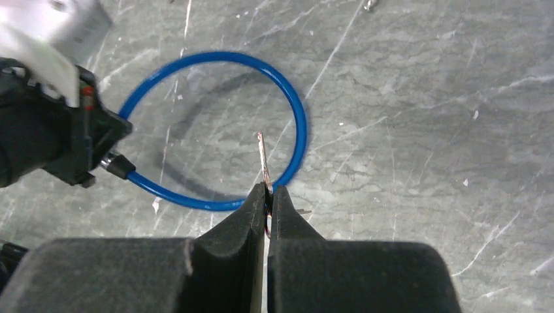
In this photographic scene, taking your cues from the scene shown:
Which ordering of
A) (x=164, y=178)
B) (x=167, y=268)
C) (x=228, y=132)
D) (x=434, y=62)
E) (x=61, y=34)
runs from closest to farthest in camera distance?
(x=167, y=268) → (x=61, y=34) → (x=434, y=62) → (x=228, y=132) → (x=164, y=178)

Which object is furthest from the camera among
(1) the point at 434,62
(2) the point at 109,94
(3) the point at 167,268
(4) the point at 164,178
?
(2) the point at 109,94

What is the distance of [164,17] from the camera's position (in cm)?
36.5

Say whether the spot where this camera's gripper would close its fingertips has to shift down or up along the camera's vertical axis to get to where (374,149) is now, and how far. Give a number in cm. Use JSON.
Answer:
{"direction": "up", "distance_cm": 2.4}

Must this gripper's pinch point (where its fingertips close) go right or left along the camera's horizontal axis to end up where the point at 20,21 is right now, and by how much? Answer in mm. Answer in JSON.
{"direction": "left", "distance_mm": 146}

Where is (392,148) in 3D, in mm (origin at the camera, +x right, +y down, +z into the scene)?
(115, -7, 293)

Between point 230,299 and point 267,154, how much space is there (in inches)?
10.76

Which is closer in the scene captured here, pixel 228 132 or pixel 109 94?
pixel 228 132

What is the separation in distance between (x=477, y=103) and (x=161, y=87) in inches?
14.17

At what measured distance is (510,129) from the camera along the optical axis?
0.267 m

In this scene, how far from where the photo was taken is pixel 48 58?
0.596 ft

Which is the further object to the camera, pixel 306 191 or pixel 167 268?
pixel 306 191

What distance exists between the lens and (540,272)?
0.851ft

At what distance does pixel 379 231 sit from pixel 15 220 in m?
0.524

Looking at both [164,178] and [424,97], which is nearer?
[424,97]

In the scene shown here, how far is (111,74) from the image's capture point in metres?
0.385

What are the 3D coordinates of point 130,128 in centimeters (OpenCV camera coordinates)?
(-17.0, -3.0, 31.7)

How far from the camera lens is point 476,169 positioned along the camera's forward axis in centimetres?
27.3

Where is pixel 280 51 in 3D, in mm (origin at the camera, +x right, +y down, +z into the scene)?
(-2, -119, 325)

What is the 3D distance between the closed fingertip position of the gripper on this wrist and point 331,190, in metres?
0.170

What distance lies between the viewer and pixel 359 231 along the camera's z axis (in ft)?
0.983

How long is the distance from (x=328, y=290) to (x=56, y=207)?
19.92 inches

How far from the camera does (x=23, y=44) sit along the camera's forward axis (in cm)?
17.9

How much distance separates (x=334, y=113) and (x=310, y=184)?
0.082 m

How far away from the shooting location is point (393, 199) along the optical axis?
292 millimetres

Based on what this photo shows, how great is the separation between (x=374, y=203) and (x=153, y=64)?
1.057 ft

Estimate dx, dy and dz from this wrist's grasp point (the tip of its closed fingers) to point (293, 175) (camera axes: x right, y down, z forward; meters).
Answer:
(0.018, 0.003, 0.163)
